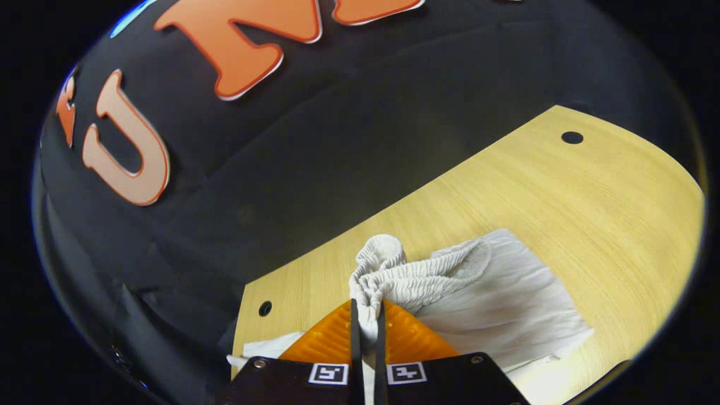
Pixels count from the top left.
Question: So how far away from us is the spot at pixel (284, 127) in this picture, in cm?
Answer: 30.4 cm.

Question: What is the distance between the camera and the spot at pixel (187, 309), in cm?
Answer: 56.1 cm.

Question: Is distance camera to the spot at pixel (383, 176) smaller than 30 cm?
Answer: No.

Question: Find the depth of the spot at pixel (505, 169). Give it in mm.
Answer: 390 mm.

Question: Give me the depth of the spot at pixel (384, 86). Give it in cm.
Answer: 29.6 cm.

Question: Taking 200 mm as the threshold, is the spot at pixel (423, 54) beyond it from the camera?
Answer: Yes.

